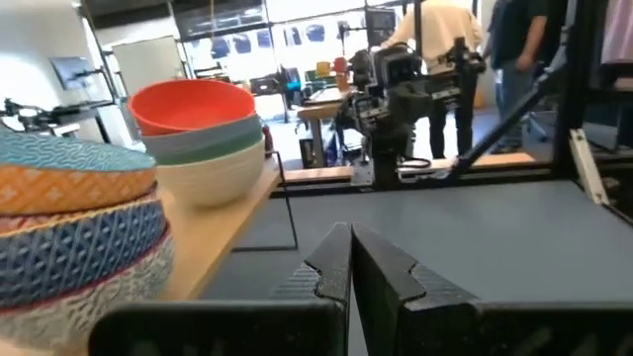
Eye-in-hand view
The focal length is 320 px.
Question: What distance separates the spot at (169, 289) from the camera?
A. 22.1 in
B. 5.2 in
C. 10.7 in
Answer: C

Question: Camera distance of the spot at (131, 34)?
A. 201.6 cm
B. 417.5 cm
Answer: B

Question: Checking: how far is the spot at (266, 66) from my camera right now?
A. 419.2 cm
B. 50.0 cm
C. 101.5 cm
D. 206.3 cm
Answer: A

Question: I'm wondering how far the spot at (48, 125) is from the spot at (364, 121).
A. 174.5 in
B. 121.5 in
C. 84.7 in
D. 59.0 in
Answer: A

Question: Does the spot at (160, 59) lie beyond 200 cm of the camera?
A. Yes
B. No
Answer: A

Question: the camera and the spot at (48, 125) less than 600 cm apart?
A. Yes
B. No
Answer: A

